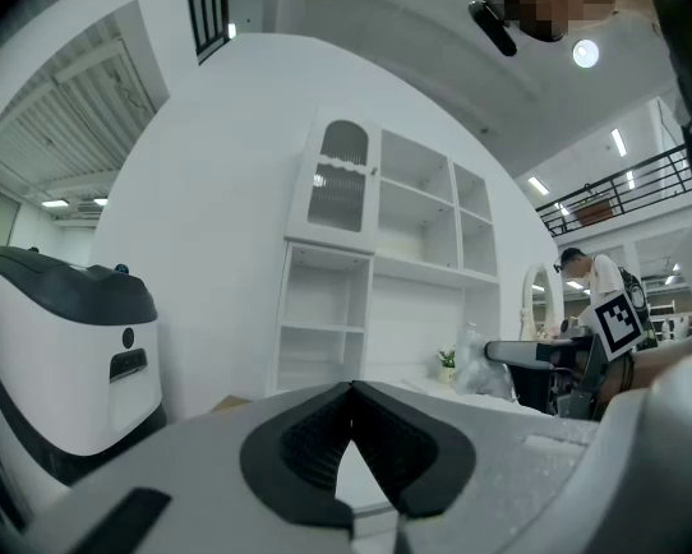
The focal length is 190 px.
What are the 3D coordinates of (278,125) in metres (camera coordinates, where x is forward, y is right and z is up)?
(0.917, -0.387, 0.870)

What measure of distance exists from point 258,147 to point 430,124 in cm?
134.2

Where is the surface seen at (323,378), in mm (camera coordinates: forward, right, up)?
(758, -97, -432)

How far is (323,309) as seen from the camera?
2.648ft

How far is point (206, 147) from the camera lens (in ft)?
2.625

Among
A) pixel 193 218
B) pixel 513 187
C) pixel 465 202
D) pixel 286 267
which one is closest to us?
pixel 286 267

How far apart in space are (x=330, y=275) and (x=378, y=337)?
361 millimetres

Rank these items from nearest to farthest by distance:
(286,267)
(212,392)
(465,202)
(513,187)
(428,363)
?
(286,267), (212,392), (428,363), (465,202), (513,187)

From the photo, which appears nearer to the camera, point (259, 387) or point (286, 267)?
point (286, 267)

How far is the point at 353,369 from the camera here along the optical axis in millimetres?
645

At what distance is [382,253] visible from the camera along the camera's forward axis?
2.174ft

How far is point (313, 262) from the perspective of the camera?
74.2 cm

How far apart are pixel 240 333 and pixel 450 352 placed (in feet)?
3.017

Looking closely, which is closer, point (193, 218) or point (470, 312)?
point (193, 218)

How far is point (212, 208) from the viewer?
766 mm

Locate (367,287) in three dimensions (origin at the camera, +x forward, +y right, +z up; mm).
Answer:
(637, 70, -36)

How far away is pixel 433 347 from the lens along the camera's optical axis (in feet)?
2.995

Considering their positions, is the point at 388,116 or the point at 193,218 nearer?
the point at 193,218

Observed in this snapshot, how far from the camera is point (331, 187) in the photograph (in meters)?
0.640

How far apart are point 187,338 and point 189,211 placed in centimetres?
57.3

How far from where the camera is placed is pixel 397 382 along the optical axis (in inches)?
32.10

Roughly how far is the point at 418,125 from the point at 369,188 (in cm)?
109.7

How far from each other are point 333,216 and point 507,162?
583.8cm
